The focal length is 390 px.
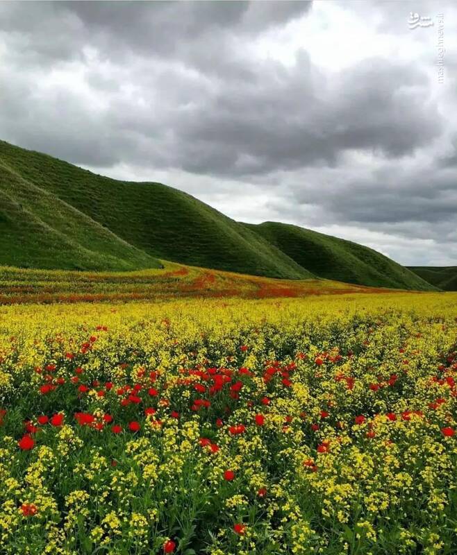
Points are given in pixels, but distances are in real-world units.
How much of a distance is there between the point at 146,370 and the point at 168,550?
6362 mm

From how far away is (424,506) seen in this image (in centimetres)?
542

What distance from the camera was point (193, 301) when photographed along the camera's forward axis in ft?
100

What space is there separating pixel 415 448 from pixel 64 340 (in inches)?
379

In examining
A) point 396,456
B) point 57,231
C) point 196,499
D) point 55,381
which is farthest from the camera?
point 57,231

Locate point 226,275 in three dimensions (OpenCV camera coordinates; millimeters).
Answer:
(-395, -395, 63156)

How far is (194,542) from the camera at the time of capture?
15.9 ft

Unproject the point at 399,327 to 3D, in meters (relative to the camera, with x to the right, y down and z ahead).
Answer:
(7.96, 2.31, 18.09)

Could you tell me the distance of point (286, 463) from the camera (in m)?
6.71

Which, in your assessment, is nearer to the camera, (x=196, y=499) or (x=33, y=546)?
(x=33, y=546)

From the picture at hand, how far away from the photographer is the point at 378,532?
469 centimetres

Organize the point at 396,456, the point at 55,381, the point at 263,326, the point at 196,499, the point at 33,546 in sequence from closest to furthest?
1. the point at 33,546
2. the point at 196,499
3. the point at 396,456
4. the point at 55,381
5. the point at 263,326

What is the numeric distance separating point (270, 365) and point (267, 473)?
4610 mm

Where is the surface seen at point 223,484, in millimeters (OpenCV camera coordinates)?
(-63, 2908, 5457)

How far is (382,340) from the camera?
48.3 ft

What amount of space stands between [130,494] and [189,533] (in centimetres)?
82

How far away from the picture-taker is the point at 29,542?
174 inches

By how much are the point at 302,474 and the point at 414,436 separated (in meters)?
2.24

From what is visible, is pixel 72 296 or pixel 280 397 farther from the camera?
pixel 72 296

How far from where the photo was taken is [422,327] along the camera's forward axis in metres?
17.3

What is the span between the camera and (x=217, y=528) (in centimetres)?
498

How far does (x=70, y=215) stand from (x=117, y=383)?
223 ft

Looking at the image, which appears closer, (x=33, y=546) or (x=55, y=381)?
(x=33, y=546)
